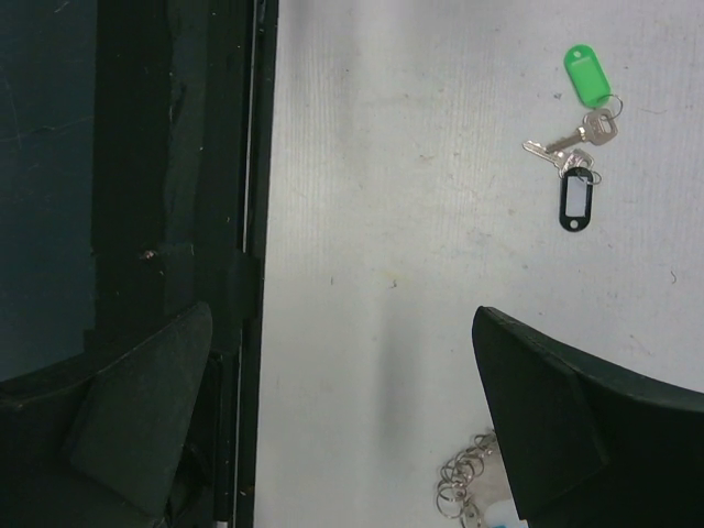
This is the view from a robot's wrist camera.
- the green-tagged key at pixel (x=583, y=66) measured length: 4.7 cm
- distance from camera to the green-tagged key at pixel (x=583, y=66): 32.1 cm
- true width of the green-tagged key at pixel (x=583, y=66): 2.3 cm
